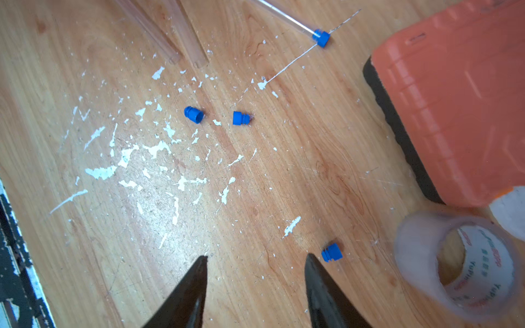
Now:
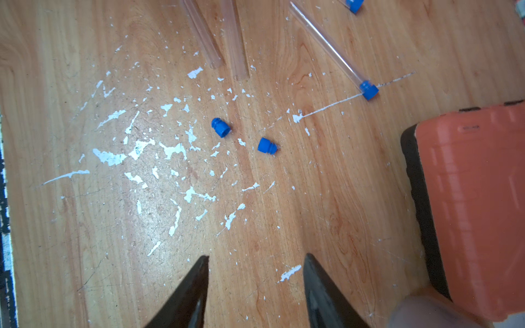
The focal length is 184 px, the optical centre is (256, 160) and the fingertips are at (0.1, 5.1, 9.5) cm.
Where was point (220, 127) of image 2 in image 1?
[192, 113]
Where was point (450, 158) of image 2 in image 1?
[405, 71]
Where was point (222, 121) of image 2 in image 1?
[193, 108]
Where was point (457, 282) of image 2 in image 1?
[443, 183]
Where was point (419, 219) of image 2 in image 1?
[399, 141]
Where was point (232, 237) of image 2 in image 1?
[231, 209]
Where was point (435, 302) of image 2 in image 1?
[432, 212]
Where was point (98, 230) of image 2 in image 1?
[108, 239]
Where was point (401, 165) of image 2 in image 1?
[370, 97]
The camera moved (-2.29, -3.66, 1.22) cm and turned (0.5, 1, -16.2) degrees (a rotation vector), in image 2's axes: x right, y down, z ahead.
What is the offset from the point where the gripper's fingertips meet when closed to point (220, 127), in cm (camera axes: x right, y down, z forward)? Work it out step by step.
Same point in image 1: (192, 113)
Lens distortion: small
Without the rotation = (192, 113) rotated by (-0.5, -1, 16.2) degrees = (204, 98)
Shift in y = 98 − 127 = -29 px
Pixels from centre = 98 − 160 = -62 px
Depth = (focal length × move down − pixels from centre × move ahead) ÷ shift = (184 × (-3.66) − (-62) × 1.22) ÷ (-29) = (-673.44 − (-75.64)) ÷ (-29) = -597.8 ÷ (-29) = 20.6 cm
Right of the camera ≈ -4.1 cm
Down from the camera ≈ -3.4 cm
From the fingertips = (right, down, depth) − fingertips = (-4.1, -3.4, 20.6) − (0.1, 5.1, 9.5) = (-4.2, -8.5, 11.1) cm
Between the fingers? no
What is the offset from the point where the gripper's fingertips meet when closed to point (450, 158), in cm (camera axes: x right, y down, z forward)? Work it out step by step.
Same point in image 1: (405, 71)
Lens distortion: small, but non-square pixels can throw off triangulation
Depth by eye ≈ 18.2 cm
Right of the camera = (x − centre x) × depth ÷ focal length = (450 − 256) × 18.2 ÷ 184 = 19.2 cm
Down from the camera = (y − centre y) × depth ÷ focal length = (158 − 160) × 18.2 ÷ 184 = -0.2 cm
From the fingertips = (right, down, depth) − fingertips = (19.2, -0.2, 18.2) − (0.1, 5.1, 9.5) = (19.1, -5.3, 8.7) cm
Between the fingers? no
